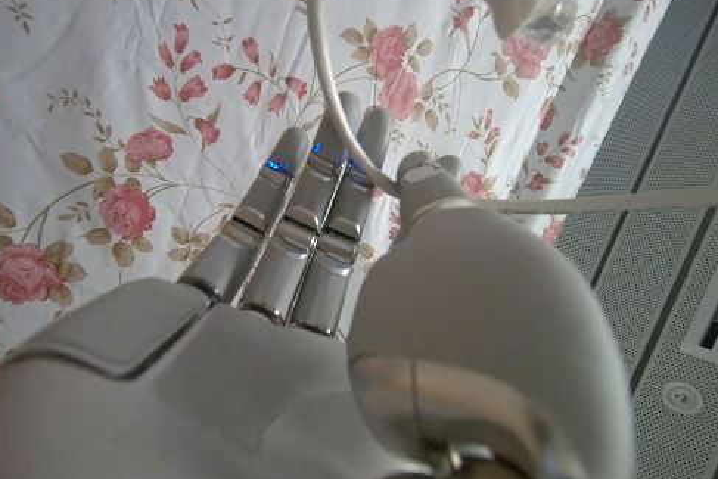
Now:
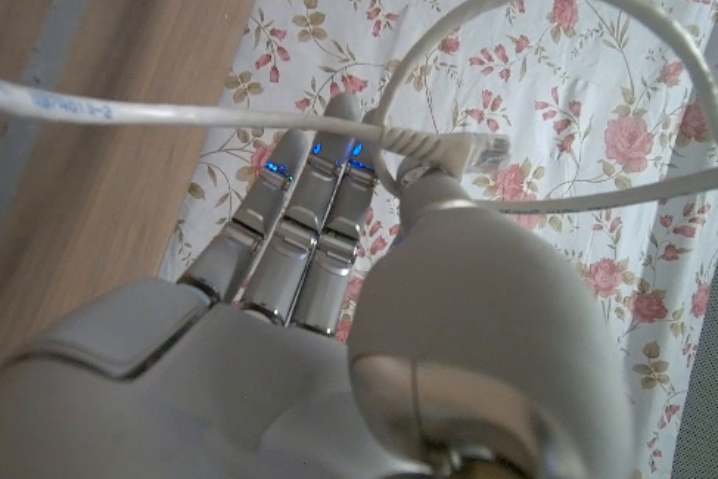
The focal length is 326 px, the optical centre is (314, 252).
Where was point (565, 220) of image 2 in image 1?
[442, 118]
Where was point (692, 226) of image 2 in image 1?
[562, 156]
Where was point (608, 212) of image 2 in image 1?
[488, 120]
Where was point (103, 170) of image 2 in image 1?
out of view
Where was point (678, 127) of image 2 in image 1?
[579, 44]
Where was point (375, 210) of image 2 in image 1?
[194, 34]
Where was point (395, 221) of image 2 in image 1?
[225, 61]
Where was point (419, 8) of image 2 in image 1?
out of view
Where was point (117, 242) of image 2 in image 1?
out of view
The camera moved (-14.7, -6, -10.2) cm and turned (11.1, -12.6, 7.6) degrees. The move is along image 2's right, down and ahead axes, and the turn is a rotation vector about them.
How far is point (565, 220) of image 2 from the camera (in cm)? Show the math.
In image 1: (442, 118)
Lens distortion: small, but non-square pixels can throw off triangulation
Estimated depth ≈ 50.1 cm
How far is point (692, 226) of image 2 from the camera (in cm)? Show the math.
In image 1: (562, 156)
Lens distortion: small, but non-square pixels can throw off triangulation
Estimated depth ≈ 52.4 cm
